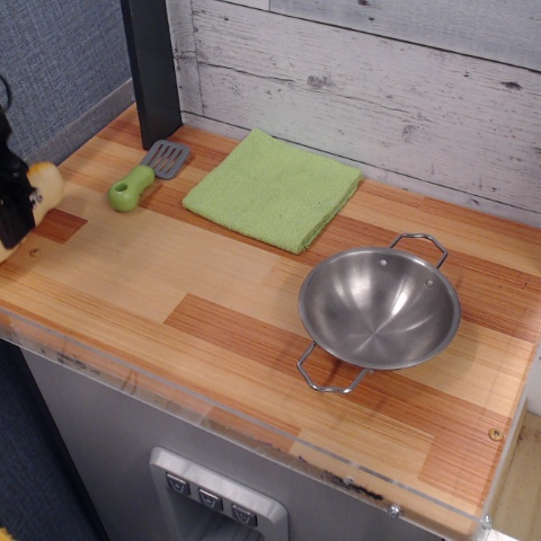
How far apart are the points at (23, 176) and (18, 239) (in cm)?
6.1
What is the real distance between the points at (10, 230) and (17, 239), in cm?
1.8
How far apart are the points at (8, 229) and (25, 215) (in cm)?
2.3
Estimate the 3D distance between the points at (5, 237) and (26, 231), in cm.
2.0
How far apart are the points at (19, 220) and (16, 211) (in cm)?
0.7
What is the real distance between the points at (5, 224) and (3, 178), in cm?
3.1
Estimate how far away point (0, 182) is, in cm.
41.9
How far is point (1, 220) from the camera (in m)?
0.429
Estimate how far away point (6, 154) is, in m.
0.418
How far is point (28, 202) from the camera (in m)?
0.420
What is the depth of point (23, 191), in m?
0.418
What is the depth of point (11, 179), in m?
0.427
